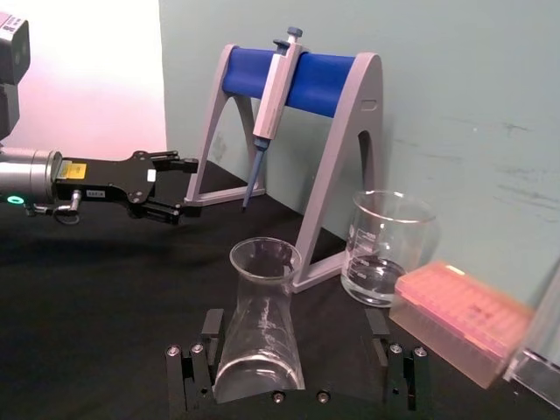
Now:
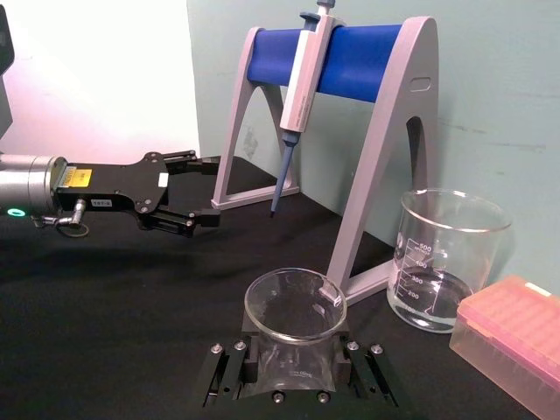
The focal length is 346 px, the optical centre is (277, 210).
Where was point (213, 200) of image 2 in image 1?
[186, 198]
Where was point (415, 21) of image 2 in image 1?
[365, 55]
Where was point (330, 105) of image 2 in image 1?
[294, 117]
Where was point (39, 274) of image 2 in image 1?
[23, 261]
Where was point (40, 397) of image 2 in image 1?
[43, 360]
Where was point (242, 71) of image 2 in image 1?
[218, 82]
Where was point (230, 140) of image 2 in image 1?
[204, 144]
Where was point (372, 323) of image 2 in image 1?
[328, 300]
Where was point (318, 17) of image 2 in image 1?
[288, 44]
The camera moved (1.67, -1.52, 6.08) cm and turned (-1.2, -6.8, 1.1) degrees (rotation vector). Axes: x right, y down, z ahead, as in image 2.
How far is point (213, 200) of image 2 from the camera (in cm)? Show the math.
In image 1: (186, 198)
Lens distortion: small
Corrected for the turn = (186, 198) rotated by (1.2, 6.8, -1.1) degrees = (228, 192)
Parallax in x = 228 - 213 = 15 px
Pixels from centre = 228 - 277 = -49 px
Depth = (focal length * move right - pixels from centre * move ahead) / parallax = (346 * 1.67 - (-49) * 6.08) / 15 = (577.82 - (-297.92)) / 15 = 875.74 / 15 = 58.4 cm
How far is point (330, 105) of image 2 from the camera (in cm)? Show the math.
In image 1: (294, 117)
Lens distortion: small
Corrected for the turn = (294, 117) rotated by (1.2, 6.8, -1.1) degrees = (334, 107)
Parallax in x = 334 - 330 = 4 px, too small to triangulate
Depth by eye ≈ 53.2 cm
